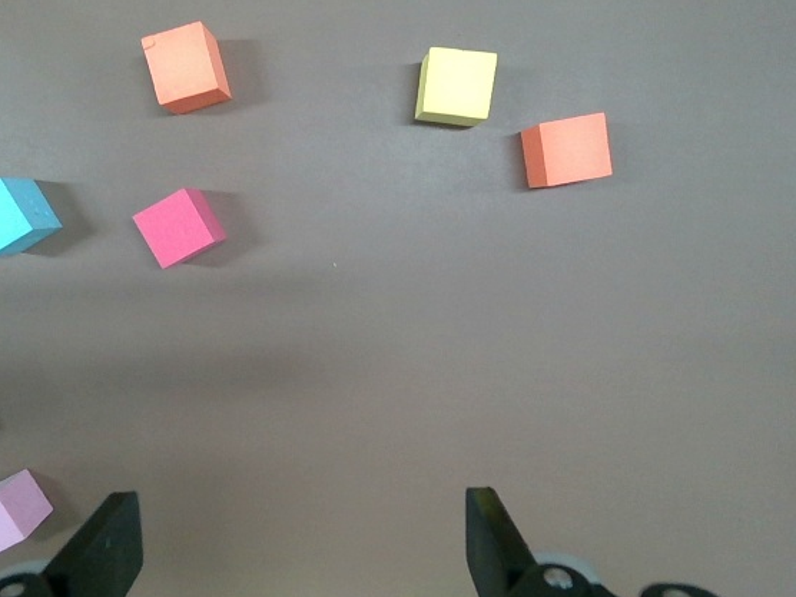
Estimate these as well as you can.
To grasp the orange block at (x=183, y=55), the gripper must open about three inches.
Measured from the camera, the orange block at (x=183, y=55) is twenty inches away.
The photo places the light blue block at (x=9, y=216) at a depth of twenty-one inches.
